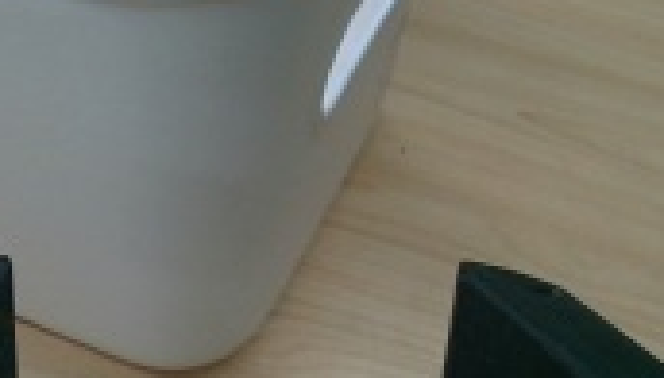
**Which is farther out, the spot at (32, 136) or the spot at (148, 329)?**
The spot at (148, 329) is the farther one.

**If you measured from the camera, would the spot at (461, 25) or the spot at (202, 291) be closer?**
It looks like the spot at (202, 291) is nearer.

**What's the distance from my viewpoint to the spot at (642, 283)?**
Close to 308 mm.

